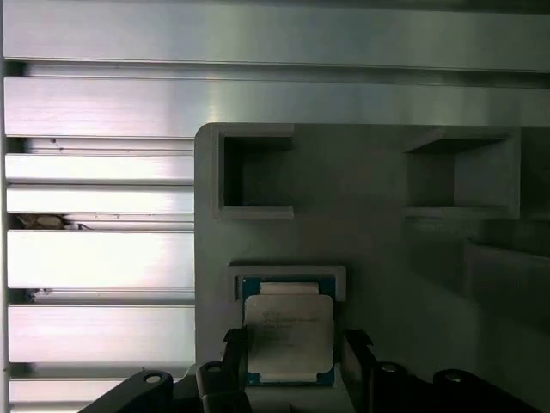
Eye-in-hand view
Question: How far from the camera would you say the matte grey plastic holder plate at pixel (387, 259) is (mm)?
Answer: ~177 mm

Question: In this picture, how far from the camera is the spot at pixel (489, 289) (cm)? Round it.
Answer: ~16 cm

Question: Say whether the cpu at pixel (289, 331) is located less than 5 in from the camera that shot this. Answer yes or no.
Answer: No

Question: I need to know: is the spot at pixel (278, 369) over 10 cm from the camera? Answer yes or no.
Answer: Yes

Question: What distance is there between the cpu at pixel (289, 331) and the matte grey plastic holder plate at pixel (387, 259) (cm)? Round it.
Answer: ~6 cm

